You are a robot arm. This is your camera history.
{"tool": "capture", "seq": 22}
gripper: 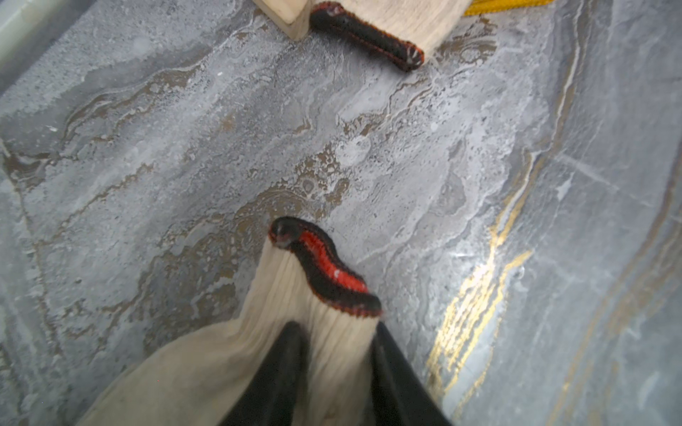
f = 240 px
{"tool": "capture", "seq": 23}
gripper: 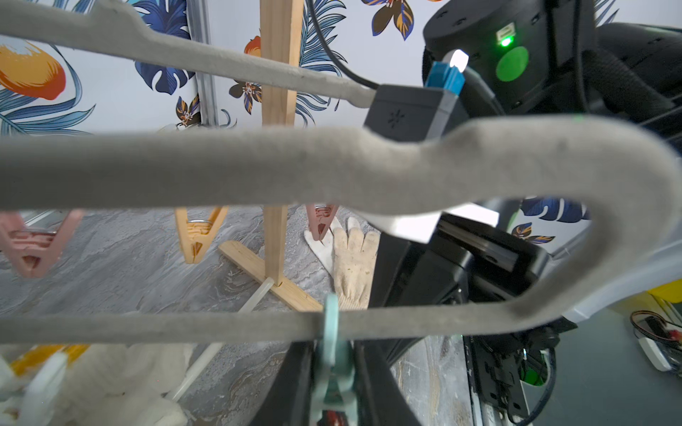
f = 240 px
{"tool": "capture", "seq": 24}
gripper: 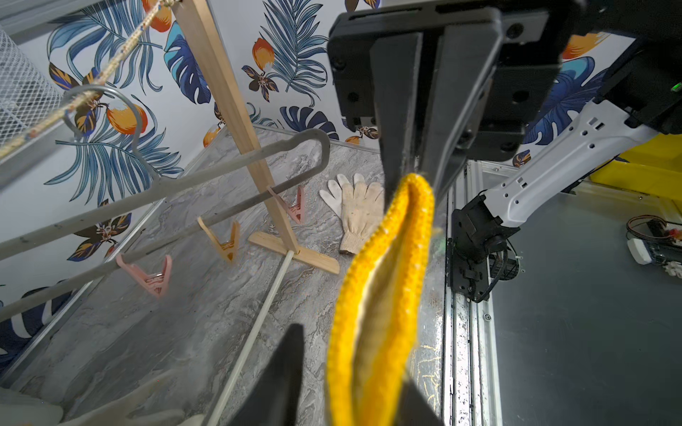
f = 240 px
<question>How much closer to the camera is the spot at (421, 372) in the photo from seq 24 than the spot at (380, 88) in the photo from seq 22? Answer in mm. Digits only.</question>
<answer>46</answer>
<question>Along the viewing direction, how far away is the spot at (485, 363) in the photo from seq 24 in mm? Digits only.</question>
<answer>418</answer>
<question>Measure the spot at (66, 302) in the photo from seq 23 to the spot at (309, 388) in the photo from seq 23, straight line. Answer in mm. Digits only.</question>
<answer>427</answer>
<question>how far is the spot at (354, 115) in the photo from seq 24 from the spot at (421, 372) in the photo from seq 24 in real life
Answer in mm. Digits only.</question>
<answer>112</answer>
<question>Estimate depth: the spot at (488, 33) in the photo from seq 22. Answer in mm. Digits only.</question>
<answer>111</answer>
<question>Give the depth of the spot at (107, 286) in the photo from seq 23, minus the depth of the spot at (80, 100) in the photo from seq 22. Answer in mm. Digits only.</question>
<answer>207</answer>
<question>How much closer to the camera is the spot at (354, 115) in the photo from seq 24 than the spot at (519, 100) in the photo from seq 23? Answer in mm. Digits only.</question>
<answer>20</answer>
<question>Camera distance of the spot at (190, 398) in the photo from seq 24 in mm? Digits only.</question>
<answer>395</answer>
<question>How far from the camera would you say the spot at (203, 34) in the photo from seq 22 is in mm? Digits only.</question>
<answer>128</answer>
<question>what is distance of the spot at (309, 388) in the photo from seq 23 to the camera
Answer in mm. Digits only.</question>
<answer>74</answer>
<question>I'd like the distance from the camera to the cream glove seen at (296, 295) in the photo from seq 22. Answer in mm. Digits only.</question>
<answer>88</answer>
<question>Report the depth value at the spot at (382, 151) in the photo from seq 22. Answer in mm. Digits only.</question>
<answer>108</answer>
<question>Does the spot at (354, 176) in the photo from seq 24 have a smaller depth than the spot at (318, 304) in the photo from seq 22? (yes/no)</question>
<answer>no</answer>
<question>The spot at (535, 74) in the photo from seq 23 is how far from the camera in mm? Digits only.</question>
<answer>144</answer>
